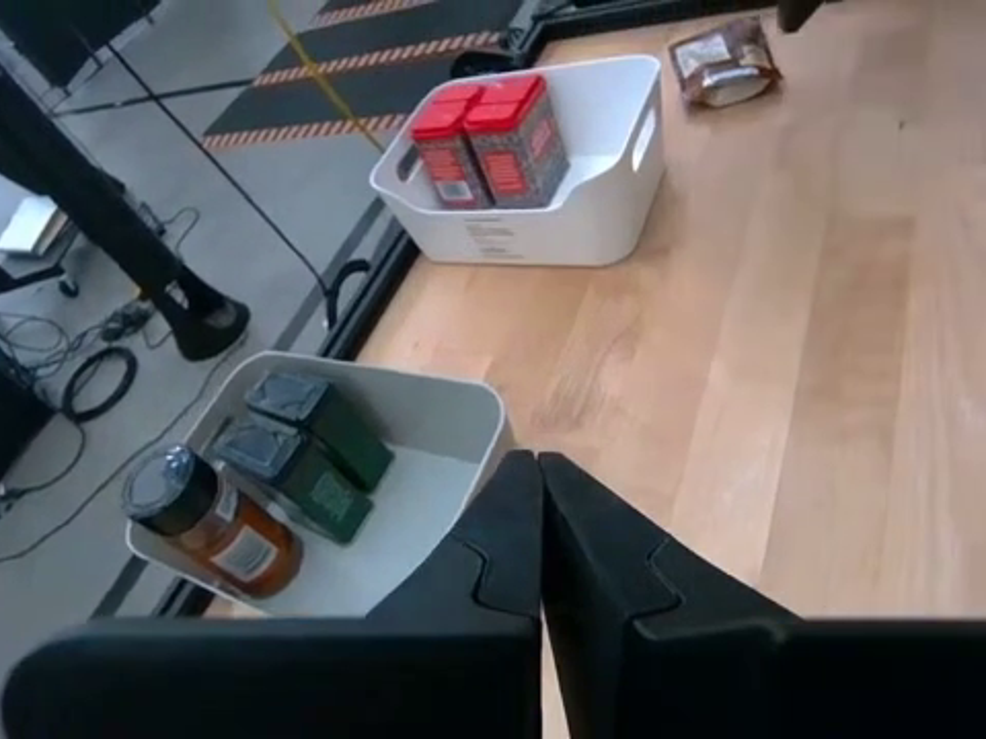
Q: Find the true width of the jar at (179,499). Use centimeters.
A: ~4 centimeters
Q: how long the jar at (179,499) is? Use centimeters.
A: ~11 centimeters
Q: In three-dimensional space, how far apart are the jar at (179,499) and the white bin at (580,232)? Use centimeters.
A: ~29 centimeters
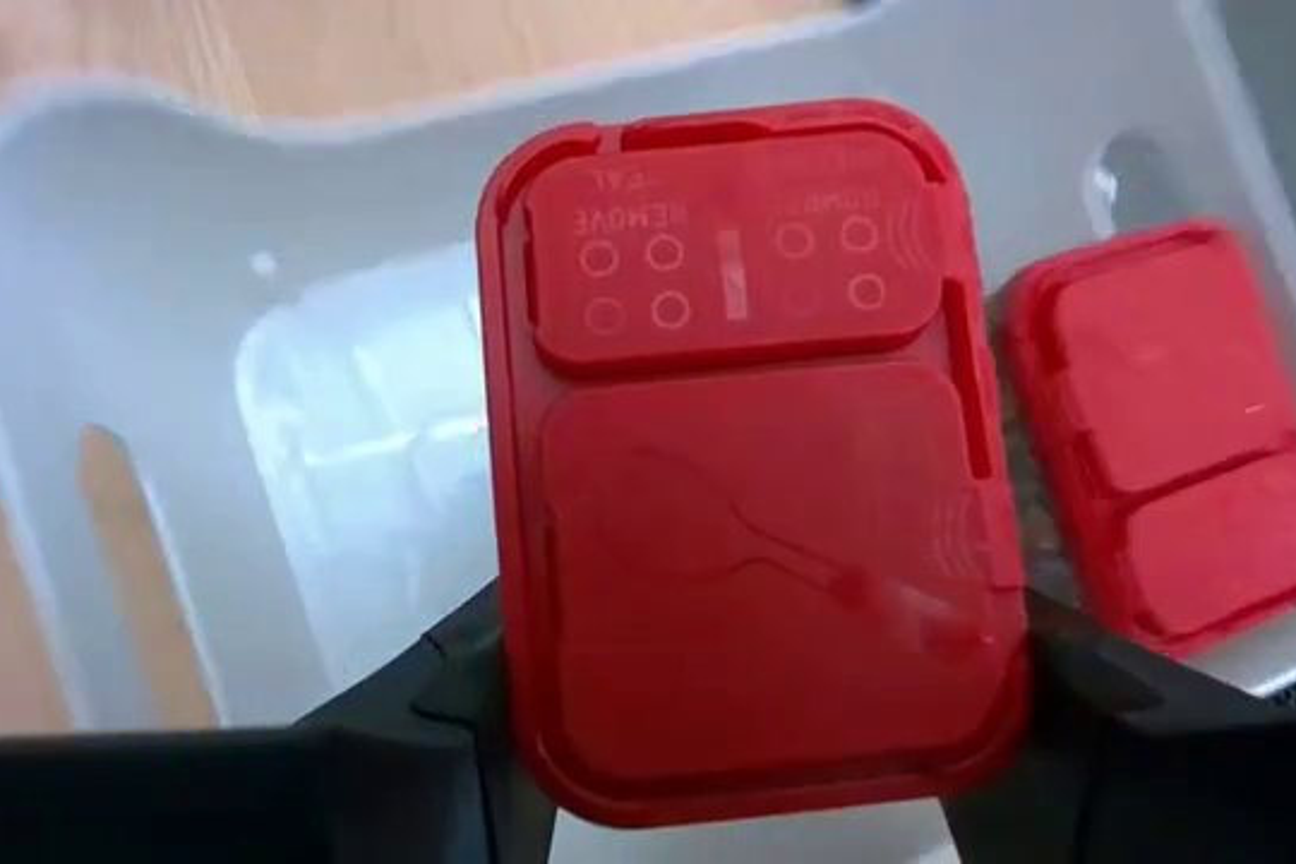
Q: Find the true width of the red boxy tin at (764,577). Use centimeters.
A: ~5 centimeters
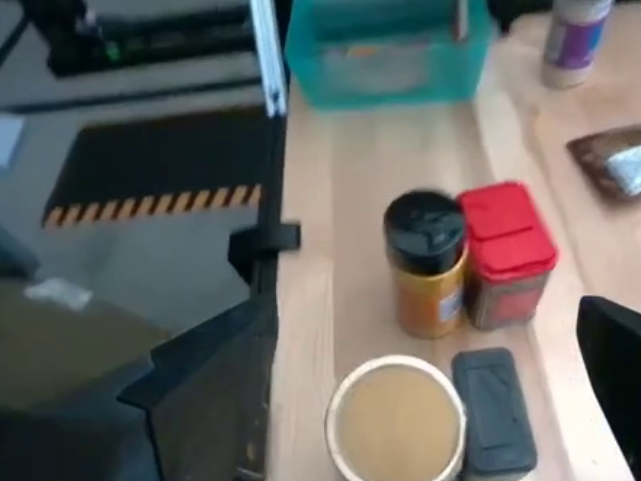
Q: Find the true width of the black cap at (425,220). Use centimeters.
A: ~4 centimeters
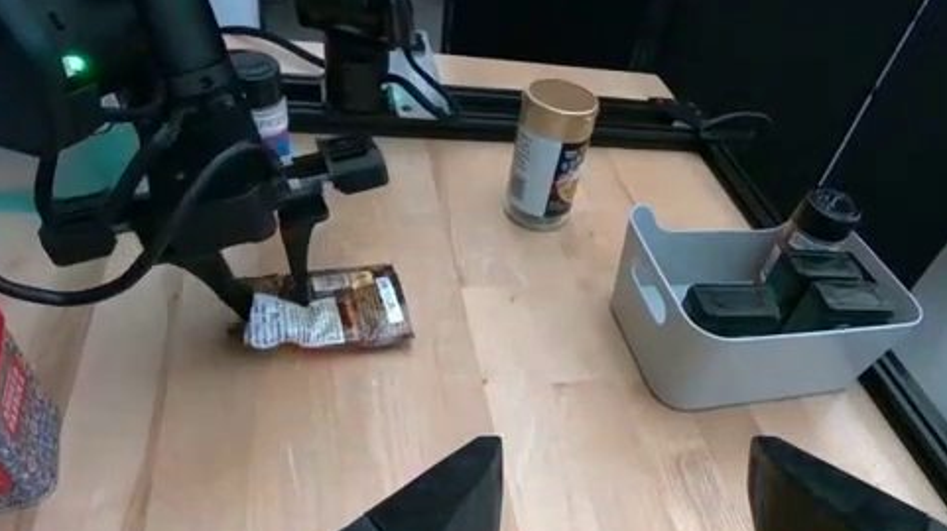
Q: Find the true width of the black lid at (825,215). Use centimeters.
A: ~4 centimeters
